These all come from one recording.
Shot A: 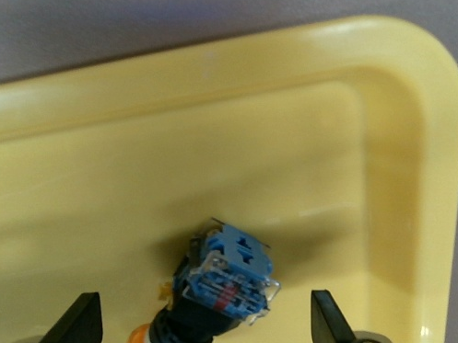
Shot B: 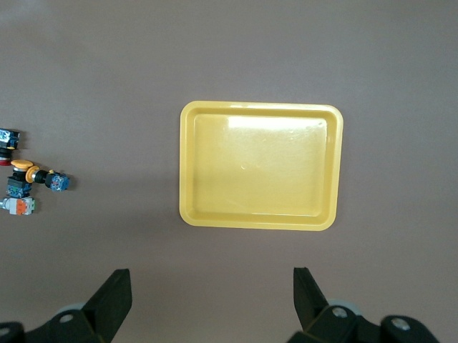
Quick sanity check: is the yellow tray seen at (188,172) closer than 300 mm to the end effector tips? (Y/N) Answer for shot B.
N

